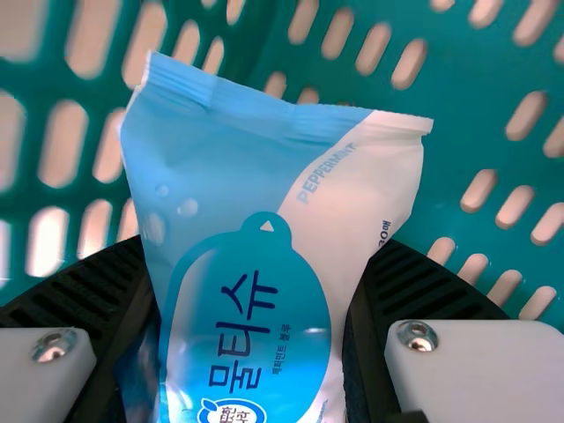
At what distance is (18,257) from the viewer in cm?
10.3

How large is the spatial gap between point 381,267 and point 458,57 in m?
0.112

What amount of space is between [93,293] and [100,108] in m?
0.054

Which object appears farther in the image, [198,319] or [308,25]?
[308,25]

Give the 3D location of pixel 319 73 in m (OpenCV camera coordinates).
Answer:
(0.018, -0.063, 0.164)

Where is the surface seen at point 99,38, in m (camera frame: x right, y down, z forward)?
(-0.049, -0.045, 0.091)

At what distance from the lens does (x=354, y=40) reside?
0.158 m

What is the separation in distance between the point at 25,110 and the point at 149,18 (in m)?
0.044

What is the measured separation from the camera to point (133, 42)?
10.1 centimetres

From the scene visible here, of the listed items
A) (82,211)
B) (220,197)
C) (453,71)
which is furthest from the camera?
(453,71)

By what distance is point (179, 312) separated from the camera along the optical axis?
3.39 inches

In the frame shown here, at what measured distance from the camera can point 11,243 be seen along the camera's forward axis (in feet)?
0.323

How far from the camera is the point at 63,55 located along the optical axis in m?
0.085

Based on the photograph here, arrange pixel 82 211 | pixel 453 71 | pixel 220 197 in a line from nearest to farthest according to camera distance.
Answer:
1. pixel 220 197
2. pixel 82 211
3. pixel 453 71

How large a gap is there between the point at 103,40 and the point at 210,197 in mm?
54

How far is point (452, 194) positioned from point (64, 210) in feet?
0.531

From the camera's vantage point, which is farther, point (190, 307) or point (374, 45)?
point (374, 45)

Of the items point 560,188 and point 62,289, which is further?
point 560,188

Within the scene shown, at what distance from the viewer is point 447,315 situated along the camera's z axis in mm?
78

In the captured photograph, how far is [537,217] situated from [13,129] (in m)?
0.203

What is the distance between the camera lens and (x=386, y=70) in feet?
0.519

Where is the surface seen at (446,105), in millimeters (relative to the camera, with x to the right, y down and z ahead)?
(75, -46, 157)

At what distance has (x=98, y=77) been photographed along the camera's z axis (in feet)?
0.316
